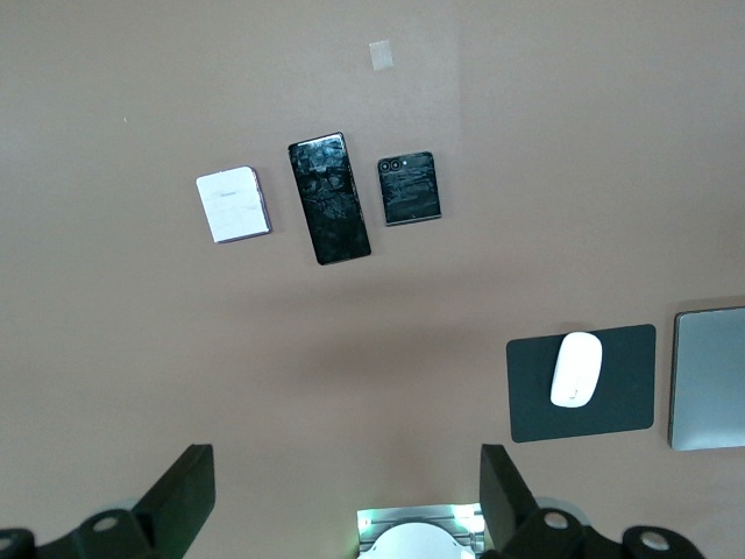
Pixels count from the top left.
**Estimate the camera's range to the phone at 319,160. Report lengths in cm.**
Roughly 56.0 centimetres.

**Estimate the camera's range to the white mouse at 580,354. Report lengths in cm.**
Roughly 61.6 centimetres.

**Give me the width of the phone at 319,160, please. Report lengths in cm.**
Looks like 7.1 centimetres.

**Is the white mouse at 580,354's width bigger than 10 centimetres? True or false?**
false

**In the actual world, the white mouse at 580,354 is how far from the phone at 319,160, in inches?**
Approximately 17.1 inches.

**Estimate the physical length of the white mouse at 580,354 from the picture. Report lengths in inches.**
I'd say 4.4 inches.

